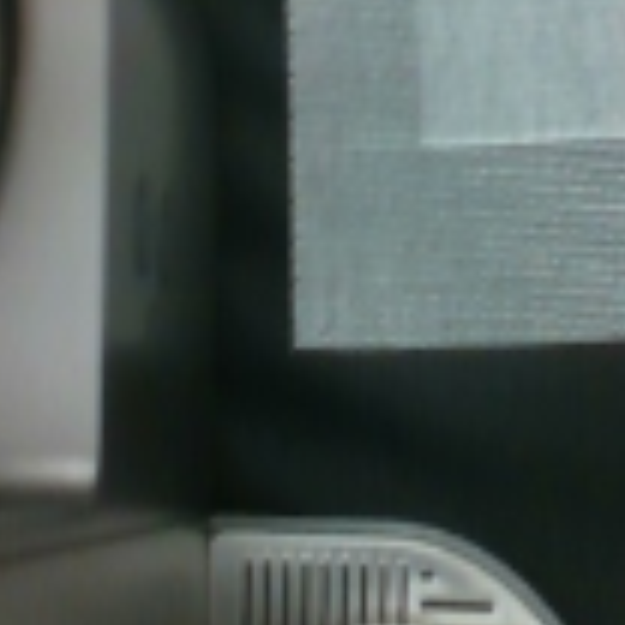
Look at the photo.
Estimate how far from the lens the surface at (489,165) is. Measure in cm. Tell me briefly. It's 44.9 cm away.
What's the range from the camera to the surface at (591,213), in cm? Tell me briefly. Depth: 44.4 cm.
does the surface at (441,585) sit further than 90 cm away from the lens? Nope
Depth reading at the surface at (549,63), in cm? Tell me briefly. Approximately 44.9 cm.
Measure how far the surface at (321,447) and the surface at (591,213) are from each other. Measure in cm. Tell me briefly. Close to 9.5 cm.
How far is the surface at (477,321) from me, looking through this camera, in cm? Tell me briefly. The depth is 44.6 cm.
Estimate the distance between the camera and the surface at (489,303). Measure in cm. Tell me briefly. 44.6 cm, roughly.
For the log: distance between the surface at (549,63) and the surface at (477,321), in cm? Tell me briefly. Approximately 5.8 cm.
